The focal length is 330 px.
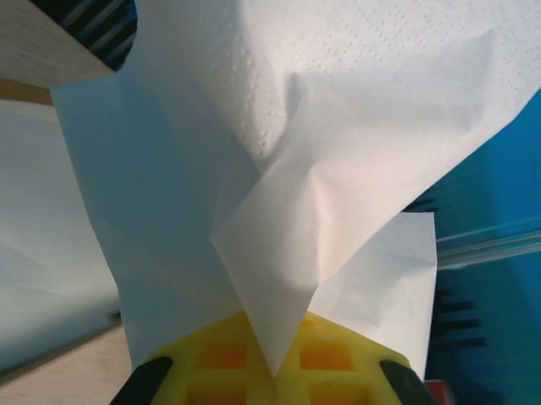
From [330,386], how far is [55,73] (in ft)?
1.407

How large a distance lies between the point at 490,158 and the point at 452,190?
0.309 feet

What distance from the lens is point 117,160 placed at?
0.109 m

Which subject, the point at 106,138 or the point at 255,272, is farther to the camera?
the point at 106,138

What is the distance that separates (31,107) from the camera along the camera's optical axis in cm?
28.8

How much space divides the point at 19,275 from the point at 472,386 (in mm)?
876

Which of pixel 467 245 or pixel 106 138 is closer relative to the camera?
pixel 106 138

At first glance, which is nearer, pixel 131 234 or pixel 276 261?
pixel 276 261

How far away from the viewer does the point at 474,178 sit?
644mm

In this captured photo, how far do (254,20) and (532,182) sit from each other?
779mm

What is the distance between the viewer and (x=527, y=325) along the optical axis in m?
0.723

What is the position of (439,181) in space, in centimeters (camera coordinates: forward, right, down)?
(65.2, 33.8, -4.0)

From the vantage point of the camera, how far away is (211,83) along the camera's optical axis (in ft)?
0.280

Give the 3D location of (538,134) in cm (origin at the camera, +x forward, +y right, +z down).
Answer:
(56.2, 46.3, -11.7)

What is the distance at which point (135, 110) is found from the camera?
103 millimetres

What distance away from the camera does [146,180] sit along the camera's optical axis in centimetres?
10.7

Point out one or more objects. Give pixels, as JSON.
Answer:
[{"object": "white napkin", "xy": [321, 152]}]

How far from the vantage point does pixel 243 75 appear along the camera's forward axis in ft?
0.271
